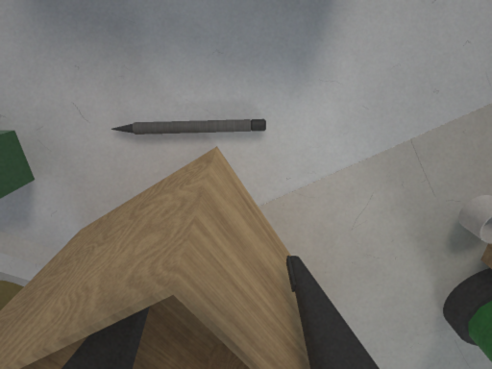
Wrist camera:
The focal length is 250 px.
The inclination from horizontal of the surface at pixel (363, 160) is 5°.
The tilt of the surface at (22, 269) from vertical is 90°.
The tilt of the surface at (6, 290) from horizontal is 90°.
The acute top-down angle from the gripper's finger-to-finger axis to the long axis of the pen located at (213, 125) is 1°.
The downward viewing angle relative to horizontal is 65°.
